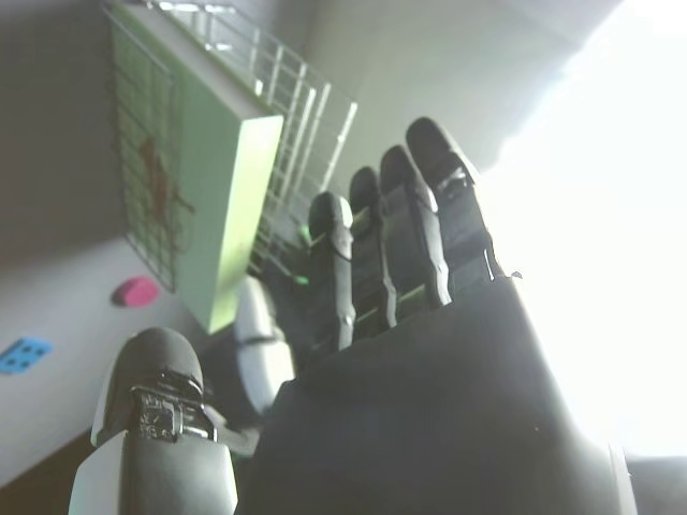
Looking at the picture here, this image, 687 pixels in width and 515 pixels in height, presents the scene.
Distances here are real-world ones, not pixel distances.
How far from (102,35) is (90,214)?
0.521 ft

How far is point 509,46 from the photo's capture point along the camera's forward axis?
12.77 inches

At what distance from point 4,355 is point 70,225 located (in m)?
0.172

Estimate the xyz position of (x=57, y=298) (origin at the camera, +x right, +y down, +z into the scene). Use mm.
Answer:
(-320, 33, 358)

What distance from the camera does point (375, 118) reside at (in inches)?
16.26

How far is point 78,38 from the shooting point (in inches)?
8.70

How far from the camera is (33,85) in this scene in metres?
0.220

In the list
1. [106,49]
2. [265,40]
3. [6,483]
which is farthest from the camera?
[6,483]

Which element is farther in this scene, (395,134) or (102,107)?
(395,134)

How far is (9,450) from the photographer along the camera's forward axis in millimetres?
477

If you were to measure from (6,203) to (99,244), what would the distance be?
9.9 centimetres

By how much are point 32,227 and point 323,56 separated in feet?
1.070

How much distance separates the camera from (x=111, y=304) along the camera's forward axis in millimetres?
430

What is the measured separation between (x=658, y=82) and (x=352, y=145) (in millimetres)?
308

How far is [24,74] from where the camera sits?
0.694ft

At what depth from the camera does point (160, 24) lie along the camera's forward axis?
0.707 feet

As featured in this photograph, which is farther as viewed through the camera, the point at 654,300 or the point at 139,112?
the point at 654,300

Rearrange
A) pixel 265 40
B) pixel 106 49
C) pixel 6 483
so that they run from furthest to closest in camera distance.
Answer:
1. pixel 6 483
2. pixel 265 40
3. pixel 106 49

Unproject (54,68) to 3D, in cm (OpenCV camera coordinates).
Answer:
(-20.3, -13.1, 22.2)

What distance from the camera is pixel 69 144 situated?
0.263m

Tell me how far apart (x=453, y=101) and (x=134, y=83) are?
288 millimetres

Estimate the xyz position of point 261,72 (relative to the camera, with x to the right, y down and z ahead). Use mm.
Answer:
(-103, -196, 349)

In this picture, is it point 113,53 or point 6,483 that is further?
point 6,483
